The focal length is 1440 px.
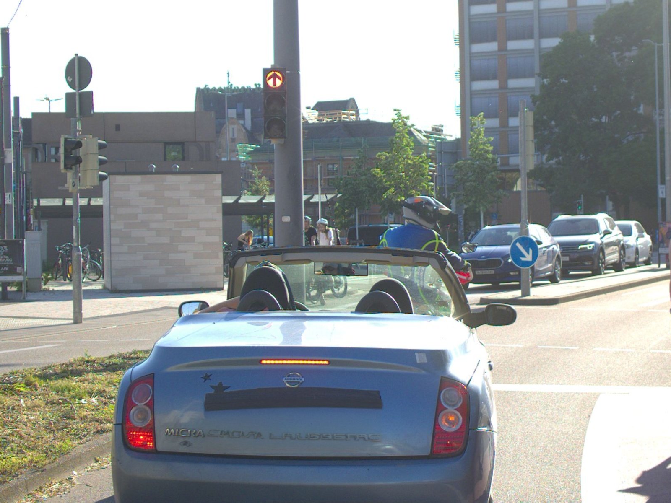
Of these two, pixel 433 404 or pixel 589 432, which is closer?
pixel 433 404

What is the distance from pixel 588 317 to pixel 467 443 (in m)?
17.5

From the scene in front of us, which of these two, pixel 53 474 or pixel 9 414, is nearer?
pixel 53 474

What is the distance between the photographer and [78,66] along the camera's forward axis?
971 inches

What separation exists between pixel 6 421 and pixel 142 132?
6282 centimetres

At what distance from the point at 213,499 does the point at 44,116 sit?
67.1 m

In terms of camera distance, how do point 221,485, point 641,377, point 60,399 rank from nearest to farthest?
1. point 221,485
2. point 60,399
3. point 641,377

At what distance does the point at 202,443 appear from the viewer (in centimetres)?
581

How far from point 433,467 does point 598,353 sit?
11.5m

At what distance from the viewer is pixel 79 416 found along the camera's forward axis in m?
10.4

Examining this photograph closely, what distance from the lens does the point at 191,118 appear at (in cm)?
7249

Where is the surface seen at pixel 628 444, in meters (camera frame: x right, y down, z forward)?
(2.06, 1.35, 10.09)

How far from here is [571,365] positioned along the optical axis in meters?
15.5

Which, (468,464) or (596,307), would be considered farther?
(596,307)

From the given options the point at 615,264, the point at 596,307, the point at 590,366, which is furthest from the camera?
the point at 615,264

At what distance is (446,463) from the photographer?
18.9ft

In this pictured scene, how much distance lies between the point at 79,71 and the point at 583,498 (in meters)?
18.2

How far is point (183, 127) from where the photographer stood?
2850 inches

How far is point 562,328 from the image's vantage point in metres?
20.5

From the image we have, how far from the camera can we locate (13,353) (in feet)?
60.3

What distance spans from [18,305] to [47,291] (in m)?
4.67

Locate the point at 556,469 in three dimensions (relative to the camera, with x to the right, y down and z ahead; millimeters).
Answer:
(1406, 1378, 9143)

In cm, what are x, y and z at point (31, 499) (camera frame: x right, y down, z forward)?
(-166, 134, 784)
